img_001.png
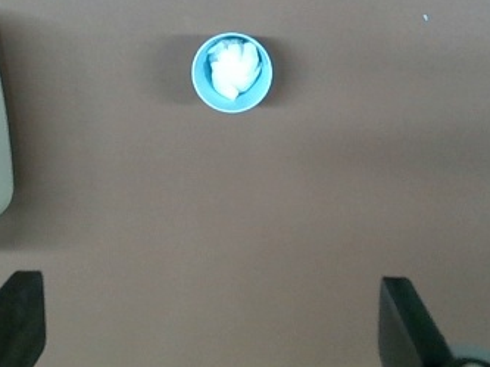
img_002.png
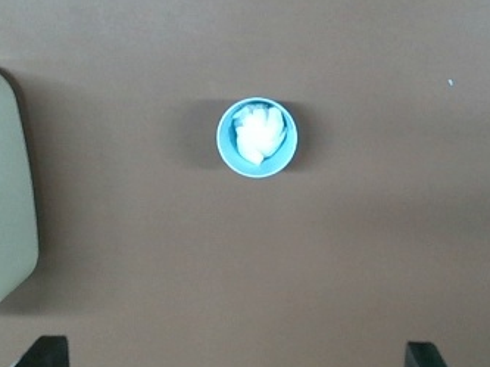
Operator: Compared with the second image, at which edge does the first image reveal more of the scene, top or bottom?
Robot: bottom
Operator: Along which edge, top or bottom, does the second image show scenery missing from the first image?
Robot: top
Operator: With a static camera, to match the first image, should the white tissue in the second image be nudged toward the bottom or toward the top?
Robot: toward the top
